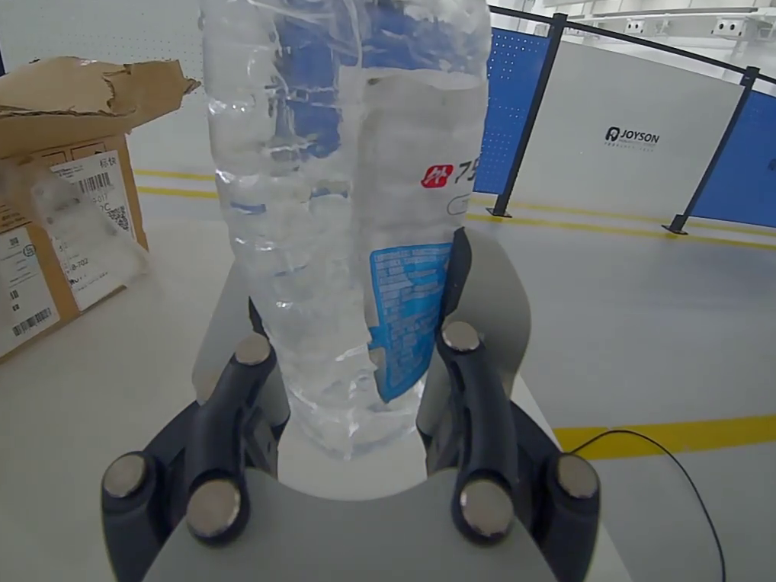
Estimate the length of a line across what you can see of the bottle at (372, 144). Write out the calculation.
Actual span ≈ 6.1 cm
Edges: (211, 157), (482, 136)
Span in the image = √((482 − 211)² + (157 − 136)²) = 272 px
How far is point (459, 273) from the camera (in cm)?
9.5
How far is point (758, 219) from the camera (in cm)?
260.9
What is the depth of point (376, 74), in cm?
7.1
